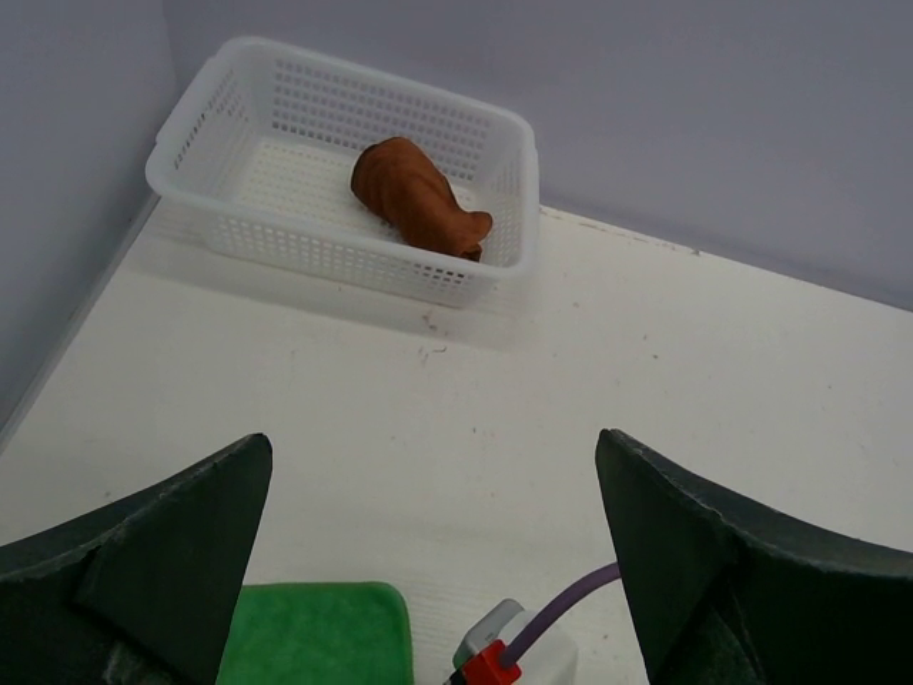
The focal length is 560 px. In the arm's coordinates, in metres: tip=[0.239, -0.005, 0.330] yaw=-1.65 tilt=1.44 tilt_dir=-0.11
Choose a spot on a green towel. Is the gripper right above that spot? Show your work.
Green towel: at (324, 634)
Where the gripper would land: (340, 619)
Offset right in the image ≈ -0.010 m
Offset up in the image ≈ -0.011 m
Image right, in the arm's axes = (cos(yaw), sin(yaw)) = (cos(-1.65), sin(-1.65)) = (-0.079, -0.997)
Image up, in the arm's axes = (-sin(yaw), cos(yaw)) = (0.997, -0.079)
Move = offset right · image right + offset up · image up = -0.010 · (-0.079, -0.997) + (-0.011) · (0.997, -0.079) = (-0.010, 0.011) m
New position = tip + move = (0.239, -0.005) + (-0.010, 0.011) = (0.229, 0.006) m
Distance to move = √((-0.010)² + 0.011²) = 0.015 m
Lined up (within 0.02 m)? 0.015 < 0.02, so yes
